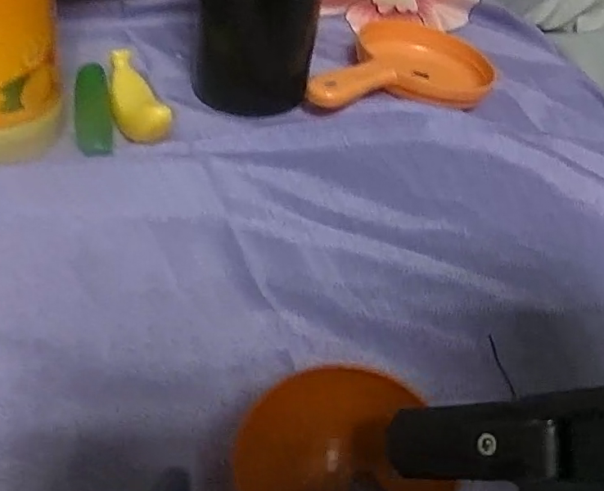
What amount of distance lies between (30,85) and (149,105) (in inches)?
2.43

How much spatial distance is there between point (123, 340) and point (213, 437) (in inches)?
2.03

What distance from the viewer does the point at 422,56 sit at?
41.6cm

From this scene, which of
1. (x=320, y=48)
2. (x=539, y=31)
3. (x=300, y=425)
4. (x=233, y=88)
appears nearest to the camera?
(x=300, y=425)

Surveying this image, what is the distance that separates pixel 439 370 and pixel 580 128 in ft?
0.85

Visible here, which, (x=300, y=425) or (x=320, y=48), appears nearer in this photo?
(x=300, y=425)

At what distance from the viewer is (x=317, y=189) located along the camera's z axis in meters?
0.29

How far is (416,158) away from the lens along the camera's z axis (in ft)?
1.07

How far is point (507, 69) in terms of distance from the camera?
0.43 m

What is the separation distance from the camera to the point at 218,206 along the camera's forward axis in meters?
0.28

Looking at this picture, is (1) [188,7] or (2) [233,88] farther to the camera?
(1) [188,7]

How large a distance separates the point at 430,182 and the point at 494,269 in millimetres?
61

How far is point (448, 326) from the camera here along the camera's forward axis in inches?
9.84

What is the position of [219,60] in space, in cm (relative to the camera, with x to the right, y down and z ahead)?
(-4.3, -10.1, 31.7)

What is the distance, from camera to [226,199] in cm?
27.9

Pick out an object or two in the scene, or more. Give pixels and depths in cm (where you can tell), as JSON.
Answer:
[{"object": "small orange pan", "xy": [423, 72]}, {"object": "purple flowered cloth", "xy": [341, 252], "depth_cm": 26.8}, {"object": "orange bowl", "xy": [301, 465], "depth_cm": 16.3}]

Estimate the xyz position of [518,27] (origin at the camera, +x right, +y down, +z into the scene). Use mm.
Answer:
(188, -194, 482)

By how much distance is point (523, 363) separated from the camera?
0.799ft
